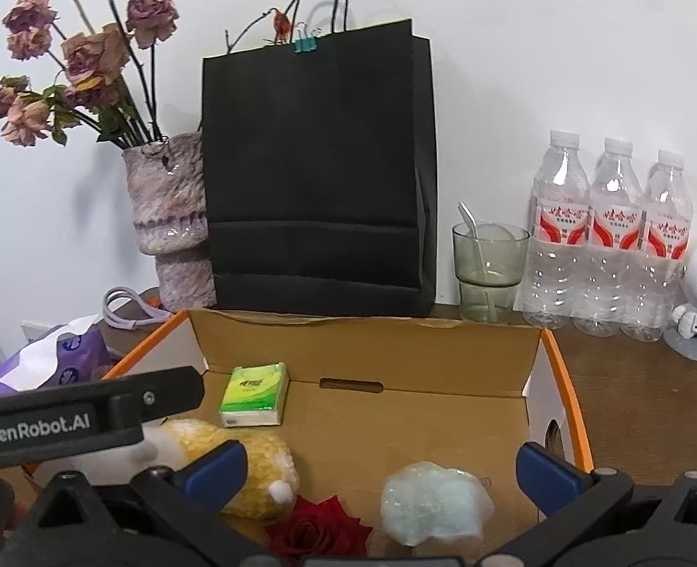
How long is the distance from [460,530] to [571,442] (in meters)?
0.08

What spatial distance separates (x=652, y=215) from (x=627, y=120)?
11.4cm

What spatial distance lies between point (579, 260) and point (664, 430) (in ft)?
0.67

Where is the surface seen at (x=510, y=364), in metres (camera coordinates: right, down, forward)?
(0.132, 0.064, 0.314)

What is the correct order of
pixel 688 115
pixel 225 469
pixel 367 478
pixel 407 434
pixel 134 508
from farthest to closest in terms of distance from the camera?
1. pixel 688 115
2. pixel 407 434
3. pixel 367 478
4. pixel 225 469
5. pixel 134 508

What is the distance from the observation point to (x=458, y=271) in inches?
17.53

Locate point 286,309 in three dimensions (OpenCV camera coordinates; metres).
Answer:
(-0.071, 0.029, 0.472)

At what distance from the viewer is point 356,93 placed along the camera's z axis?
0.36 meters

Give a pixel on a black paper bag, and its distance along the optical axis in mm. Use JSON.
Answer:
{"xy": [315, 180], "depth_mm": 411}

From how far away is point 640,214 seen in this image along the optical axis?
0.35 m

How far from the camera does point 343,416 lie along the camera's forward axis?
0.33 metres

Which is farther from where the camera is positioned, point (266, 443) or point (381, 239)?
point (381, 239)

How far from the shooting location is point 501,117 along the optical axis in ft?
1.38

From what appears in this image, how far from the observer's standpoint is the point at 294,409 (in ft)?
1.11

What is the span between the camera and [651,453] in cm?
24.1

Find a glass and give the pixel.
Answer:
(486,268)

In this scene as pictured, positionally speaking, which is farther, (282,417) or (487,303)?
(487,303)

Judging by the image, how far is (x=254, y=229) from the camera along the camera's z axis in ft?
1.49

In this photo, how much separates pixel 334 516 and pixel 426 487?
54mm
